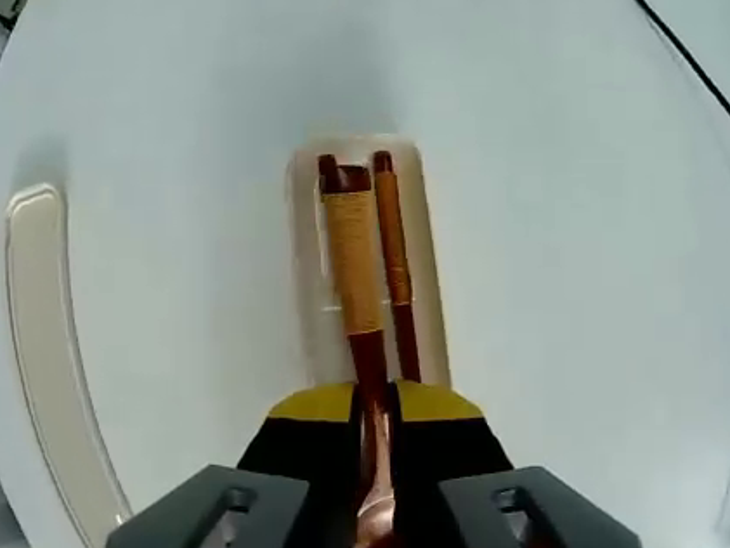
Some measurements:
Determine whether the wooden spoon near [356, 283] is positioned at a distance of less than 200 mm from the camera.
Yes

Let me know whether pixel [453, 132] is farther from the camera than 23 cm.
No

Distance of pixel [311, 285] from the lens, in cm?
It's roughly 15 cm from the lens.

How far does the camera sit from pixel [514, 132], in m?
Roughly 0.16 m.

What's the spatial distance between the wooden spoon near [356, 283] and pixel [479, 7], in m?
Approximately 0.18 m.

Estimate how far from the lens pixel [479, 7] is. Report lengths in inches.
About 7 in from the camera.

